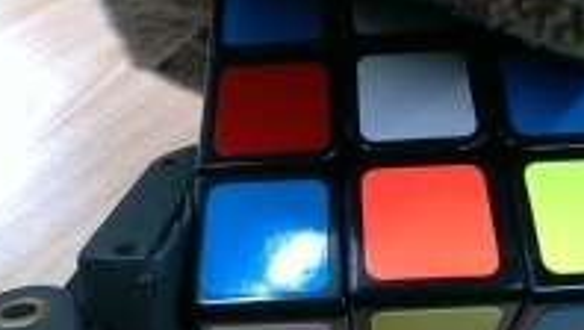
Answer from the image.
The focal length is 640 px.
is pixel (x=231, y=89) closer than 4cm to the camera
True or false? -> false
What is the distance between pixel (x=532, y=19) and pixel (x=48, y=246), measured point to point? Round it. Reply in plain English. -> Roughly 17cm.
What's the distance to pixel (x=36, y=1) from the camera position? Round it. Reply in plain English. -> About 31cm from the camera.
